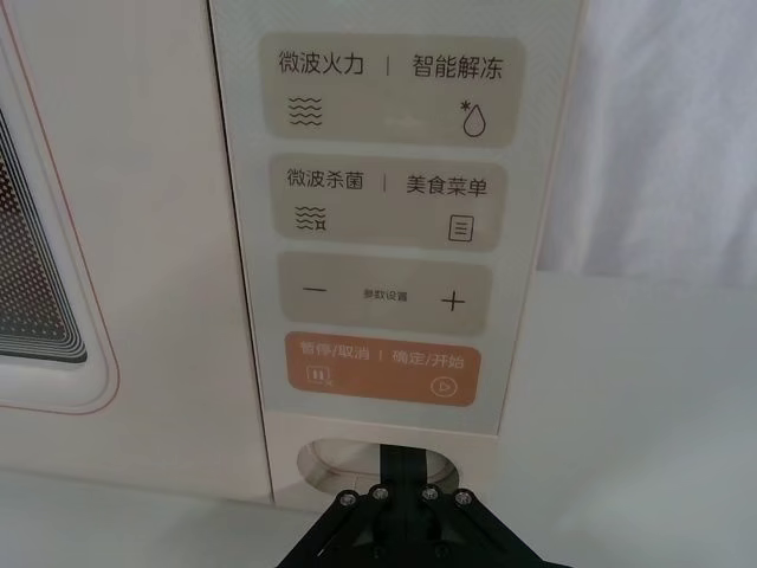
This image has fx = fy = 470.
depth of the large cream pill-shaped button near (338, 460)
Use centimeters.
17.1 centimetres
What is the maximum extent of the orange rectangular key near (381, 367)? Use centimeters.
5.9 centimetres
What distance separates the orange rectangular key near (381, 367) from the camera? Use centimeters.
14.3 centimetres
